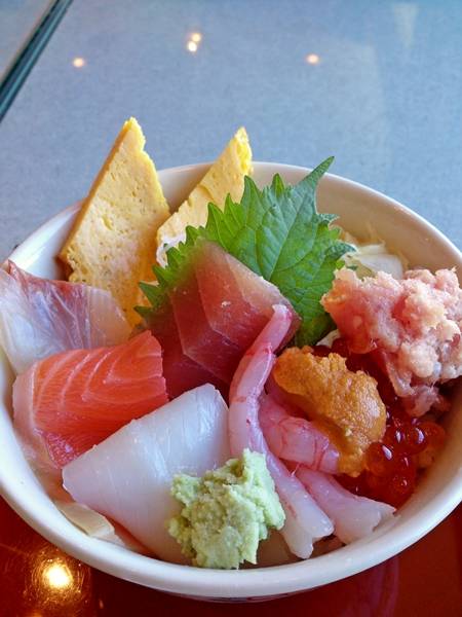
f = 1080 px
[request] Any idea how wide the green shiso leaf is? Reply in plain English.
[reply] The span of the green shiso leaf from edge to edge is 59mm.
[request] Any idea how far the raw shrimp at column 254, row 438 is from the green shiso leaf at column 270, row 246? Reply in plain English.
[reply] The raw shrimp at column 254, row 438 and the green shiso leaf at column 270, row 246 are 71mm apart.
